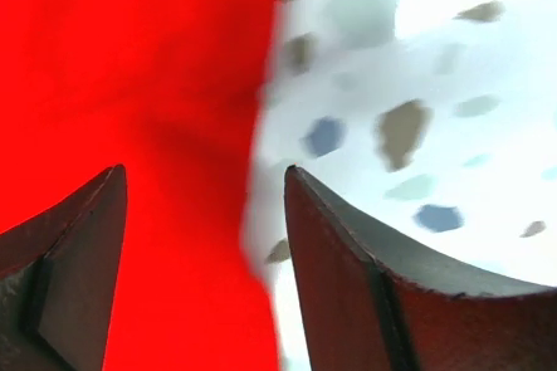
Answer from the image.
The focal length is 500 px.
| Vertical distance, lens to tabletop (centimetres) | 15.9 |
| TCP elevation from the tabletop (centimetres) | 3.5 |
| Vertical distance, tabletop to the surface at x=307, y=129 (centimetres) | 0.0 |
